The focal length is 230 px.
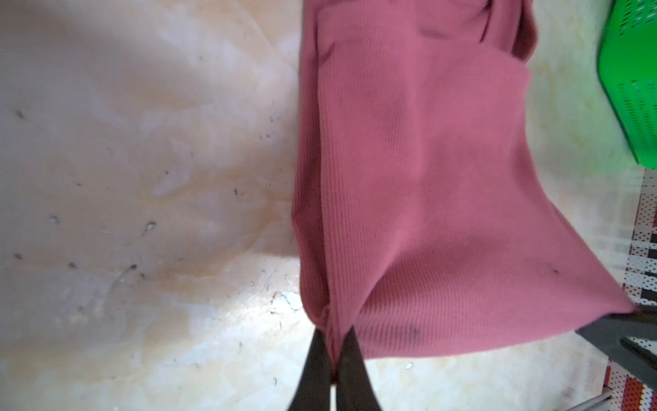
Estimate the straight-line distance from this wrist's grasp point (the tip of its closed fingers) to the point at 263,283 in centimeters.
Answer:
5.5

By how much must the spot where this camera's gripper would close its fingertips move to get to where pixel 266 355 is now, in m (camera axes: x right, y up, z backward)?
(-0.039, -0.034, -0.043)

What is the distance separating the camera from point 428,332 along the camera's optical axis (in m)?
0.107

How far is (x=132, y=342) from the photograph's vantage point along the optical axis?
107 millimetres

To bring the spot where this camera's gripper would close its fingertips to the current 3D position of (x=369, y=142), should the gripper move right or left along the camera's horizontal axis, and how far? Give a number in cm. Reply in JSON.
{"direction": "right", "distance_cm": 2.1}

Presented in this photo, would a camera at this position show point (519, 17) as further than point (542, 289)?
Yes

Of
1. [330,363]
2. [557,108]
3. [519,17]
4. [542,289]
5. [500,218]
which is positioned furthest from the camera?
[557,108]

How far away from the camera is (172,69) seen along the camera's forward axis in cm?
10.5

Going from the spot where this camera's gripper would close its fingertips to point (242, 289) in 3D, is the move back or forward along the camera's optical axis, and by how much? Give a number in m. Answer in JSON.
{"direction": "forward", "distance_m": 0.033}

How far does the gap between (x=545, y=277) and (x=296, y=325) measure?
0.145 meters

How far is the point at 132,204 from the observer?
103 millimetres

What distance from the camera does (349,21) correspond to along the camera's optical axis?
127 mm

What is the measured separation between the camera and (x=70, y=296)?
9.6 cm

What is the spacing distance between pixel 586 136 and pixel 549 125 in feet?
0.380

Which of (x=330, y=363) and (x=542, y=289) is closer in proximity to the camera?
(x=330, y=363)

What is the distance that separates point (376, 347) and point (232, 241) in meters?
0.086

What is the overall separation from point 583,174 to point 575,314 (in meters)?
0.323

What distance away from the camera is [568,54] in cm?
27.9

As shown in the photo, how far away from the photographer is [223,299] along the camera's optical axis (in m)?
0.123

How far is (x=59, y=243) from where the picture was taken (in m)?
0.093

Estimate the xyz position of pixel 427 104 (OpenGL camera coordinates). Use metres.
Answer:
(0.060, 0.058, -0.146)

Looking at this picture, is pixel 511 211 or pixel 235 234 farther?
pixel 511 211

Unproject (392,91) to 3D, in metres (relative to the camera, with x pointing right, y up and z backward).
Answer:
(0.034, 0.059, -0.131)

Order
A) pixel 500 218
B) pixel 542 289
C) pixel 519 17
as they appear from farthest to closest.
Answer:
pixel 519 17 → pixel 500 218 → pixel 542 289

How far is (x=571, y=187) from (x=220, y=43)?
437 mm

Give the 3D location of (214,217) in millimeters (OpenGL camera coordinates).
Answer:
(-61, -7, -118)

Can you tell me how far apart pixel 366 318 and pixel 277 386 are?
0.281 ft
